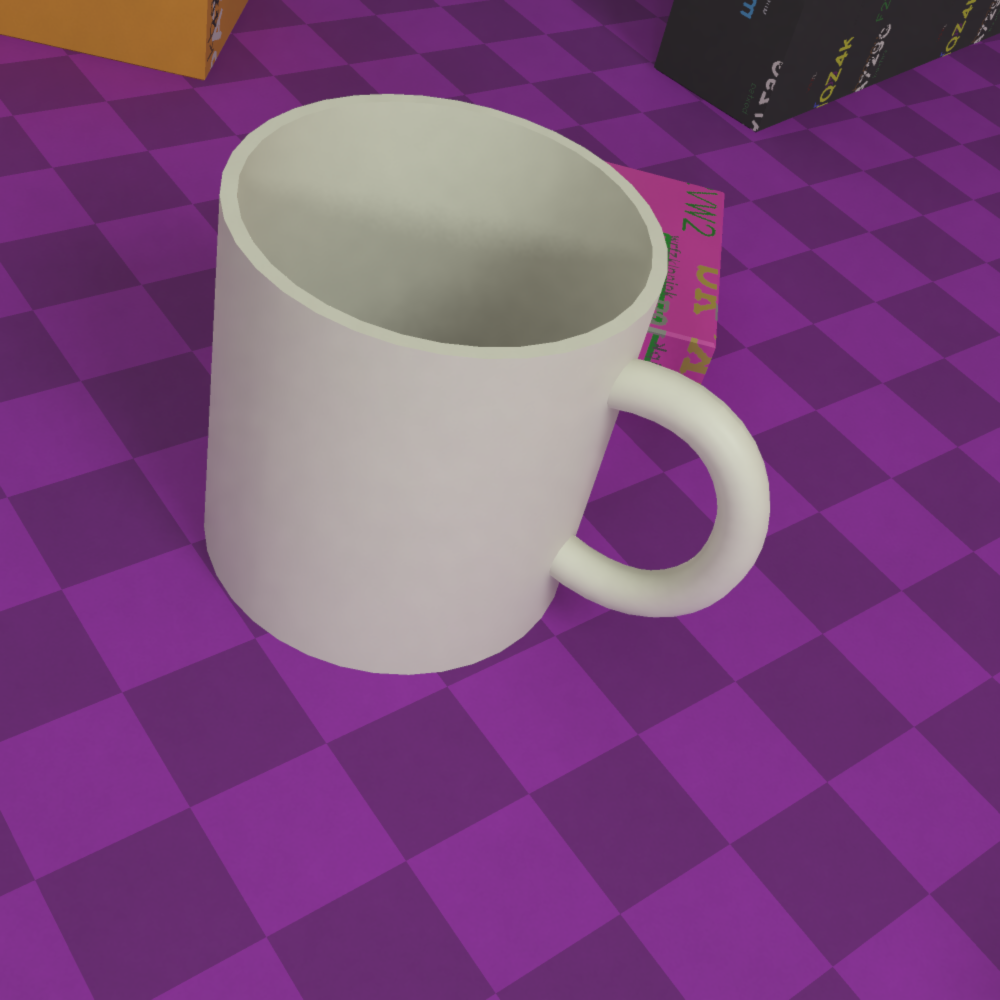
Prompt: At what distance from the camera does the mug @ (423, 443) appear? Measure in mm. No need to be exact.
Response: 223 mm

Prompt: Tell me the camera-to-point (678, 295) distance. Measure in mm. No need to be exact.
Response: 342 mm

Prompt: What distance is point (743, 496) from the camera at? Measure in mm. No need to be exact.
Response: 235 mm

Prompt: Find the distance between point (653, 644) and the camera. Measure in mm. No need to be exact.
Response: 291 mm

